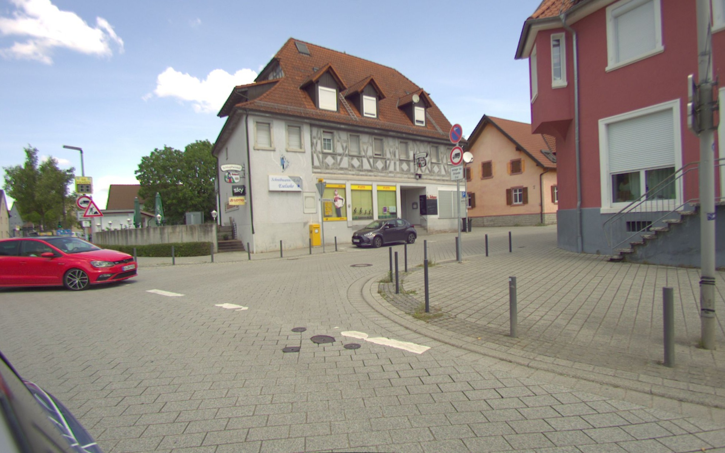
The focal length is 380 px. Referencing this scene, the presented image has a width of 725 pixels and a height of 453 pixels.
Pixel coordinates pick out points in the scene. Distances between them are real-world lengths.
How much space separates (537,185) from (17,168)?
3851 centimetres

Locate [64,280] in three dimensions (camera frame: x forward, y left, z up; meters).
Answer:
(9.29, 7.22, -1.32)

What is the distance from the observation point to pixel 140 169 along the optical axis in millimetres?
58344

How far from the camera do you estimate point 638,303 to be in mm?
5891

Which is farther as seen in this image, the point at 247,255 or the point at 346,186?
the point at 346,186

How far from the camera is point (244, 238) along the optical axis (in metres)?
21.3

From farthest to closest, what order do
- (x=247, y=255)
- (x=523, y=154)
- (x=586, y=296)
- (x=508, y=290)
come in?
(x=523, y=154)
(x=247, y=255)
(x=508, y=290)
(x=586, y=296)

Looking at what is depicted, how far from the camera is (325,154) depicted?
22714 mm

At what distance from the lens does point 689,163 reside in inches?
377

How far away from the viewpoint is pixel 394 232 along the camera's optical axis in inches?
817

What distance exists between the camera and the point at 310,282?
30.9ft

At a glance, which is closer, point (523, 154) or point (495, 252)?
point (495, 252)

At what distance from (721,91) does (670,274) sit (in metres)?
5.90

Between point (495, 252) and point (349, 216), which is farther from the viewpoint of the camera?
point (349, 216)

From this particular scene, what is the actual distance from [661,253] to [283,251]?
1637 cm

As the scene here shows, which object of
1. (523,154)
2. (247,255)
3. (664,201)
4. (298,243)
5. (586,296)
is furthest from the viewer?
(523,154)

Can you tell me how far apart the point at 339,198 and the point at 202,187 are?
42.1 m

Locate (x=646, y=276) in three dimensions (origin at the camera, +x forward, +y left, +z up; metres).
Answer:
(8.01, -6.16, -1.06)

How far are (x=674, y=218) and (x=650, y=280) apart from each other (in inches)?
141

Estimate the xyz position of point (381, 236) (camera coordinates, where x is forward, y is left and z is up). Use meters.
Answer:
(20.07, -1.34, -0.61)

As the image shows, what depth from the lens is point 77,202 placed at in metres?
19.6

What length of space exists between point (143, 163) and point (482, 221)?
5167 cm

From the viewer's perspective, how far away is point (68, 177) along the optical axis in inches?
769
